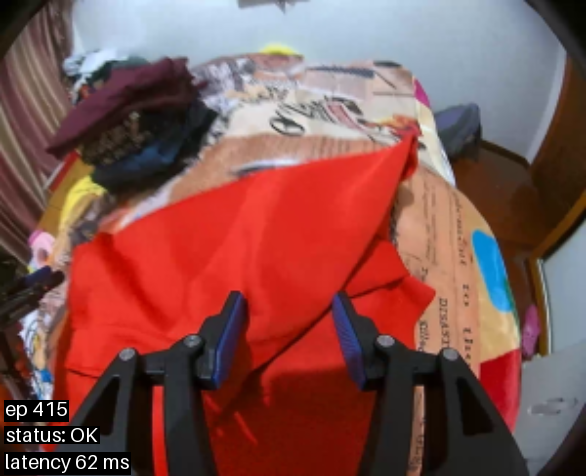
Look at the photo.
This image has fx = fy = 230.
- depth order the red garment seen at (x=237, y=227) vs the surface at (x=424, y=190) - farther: surface at (x=424, y=190)
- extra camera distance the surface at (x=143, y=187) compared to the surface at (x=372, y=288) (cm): 25.8
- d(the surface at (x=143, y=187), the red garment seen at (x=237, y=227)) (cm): 35.9
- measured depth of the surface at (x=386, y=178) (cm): 14.9
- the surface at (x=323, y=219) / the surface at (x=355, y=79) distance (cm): 55.8
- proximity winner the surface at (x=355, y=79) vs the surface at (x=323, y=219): surface at (x=323, y=219)
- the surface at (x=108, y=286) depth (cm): 14.7
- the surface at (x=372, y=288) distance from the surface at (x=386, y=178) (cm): 8.1
